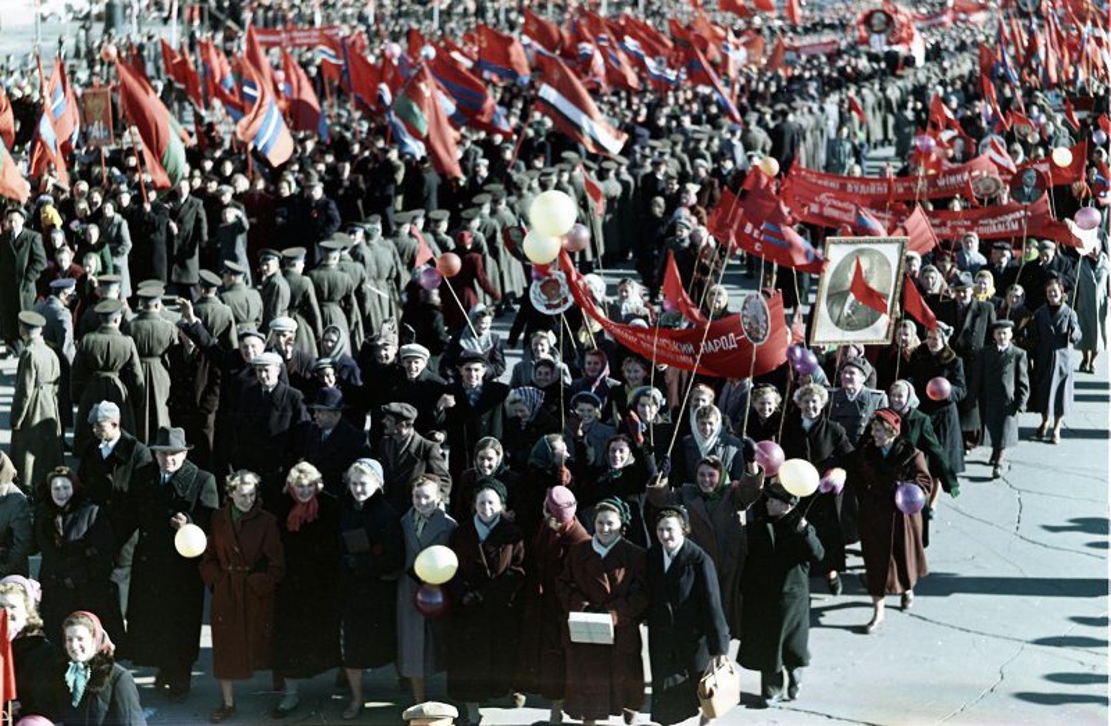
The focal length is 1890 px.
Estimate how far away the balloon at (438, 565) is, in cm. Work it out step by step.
Edge pixels: (413, 565), (458, 565)
Actual size ≈ 21.0 cm
Size in the image = 458 - 413 = 45 px
Depth = focal length · actual size / size in the image = 1890 · 21.0 / 45 = 882.0 cm
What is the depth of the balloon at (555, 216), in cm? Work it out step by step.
Edge pixels: (527, 214), (578, 214)
Actual size ≈ 29.4 cm
Size in the image = 578 - 527 = 51 px
Depth = focal length · actual size / size in the image = 1890 · 29.4 / 51 = 1089.5 cm
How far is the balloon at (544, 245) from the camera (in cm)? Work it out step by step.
Edge pixels: (522, 246), (562, 246)
Actual size ≈ 24.5 cm
Size in the image = 562 - 522 = 40 px
Depth = focal length · actual size / size in the image = 1890 · 24.5 / 40 = 1157.6 cm
